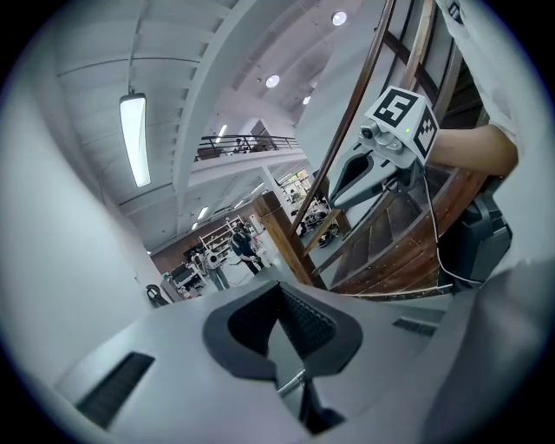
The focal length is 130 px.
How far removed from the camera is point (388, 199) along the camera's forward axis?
532 millimetres

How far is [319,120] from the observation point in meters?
1.628

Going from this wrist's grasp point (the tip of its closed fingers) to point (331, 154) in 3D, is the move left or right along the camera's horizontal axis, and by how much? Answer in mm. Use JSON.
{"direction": "right", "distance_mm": 274}

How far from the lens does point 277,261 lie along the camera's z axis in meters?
2.932

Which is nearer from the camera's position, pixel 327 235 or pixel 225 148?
pixel 327 235

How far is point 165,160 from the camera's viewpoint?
4.921ft

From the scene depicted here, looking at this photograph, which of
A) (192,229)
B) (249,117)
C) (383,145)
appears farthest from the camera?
(192,229)

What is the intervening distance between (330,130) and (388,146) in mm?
2002

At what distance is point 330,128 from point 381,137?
199.1 centimetres

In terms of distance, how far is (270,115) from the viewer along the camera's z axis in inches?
203.88

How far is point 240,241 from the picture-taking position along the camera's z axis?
9.092 feet

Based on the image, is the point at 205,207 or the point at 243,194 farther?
the point at 243,194

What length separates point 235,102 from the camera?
3.566 metres

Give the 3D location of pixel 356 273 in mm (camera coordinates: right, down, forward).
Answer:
(645, 444, 933)

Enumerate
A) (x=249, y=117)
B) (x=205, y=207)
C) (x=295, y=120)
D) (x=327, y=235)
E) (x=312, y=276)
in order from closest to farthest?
(x=312, y=276), (x=327, y=235), (x=205, y=207), (x=249, y=117), (x=295, y=120)

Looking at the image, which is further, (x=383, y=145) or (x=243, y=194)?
(x=243, y=194)

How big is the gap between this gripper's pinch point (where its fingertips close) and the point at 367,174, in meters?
0.178

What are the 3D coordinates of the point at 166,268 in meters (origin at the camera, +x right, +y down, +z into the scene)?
(-4.583, 2.030, 4.286)

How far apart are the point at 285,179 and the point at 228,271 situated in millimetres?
4493

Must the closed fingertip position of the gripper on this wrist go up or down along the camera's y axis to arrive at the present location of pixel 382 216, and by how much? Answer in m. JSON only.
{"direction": "up", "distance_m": 0.086}

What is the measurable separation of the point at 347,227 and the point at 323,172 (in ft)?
5.756

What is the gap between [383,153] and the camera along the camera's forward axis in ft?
0.476

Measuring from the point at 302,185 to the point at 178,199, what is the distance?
434.6 cm

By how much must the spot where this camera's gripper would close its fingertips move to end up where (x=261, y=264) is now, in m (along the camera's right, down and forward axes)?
(-0.408, 1.060, 2.981)

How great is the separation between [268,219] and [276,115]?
263.25 inches

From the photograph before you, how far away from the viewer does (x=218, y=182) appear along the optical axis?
12.068 ft

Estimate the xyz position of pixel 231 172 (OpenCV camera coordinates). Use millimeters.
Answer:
(-1133, -1173, 3045)
